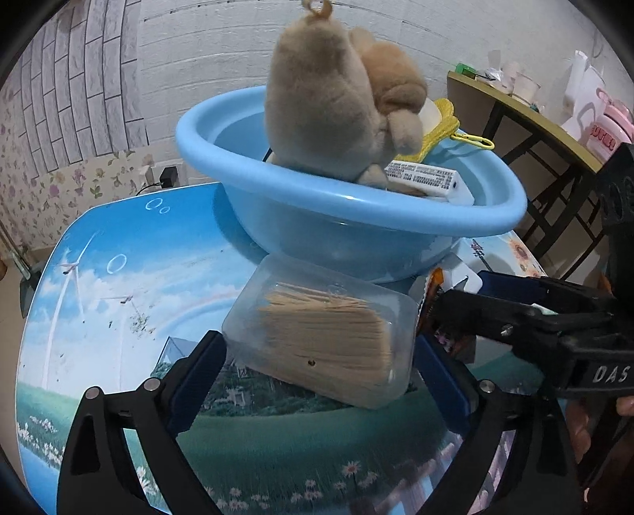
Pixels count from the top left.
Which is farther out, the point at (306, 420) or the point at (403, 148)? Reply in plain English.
The point at (306, 420), I'd say.
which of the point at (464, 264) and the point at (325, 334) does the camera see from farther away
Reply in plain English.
My answer is the point at (464, 264).
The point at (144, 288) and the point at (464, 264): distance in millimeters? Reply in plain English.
They're about 237mm apart.
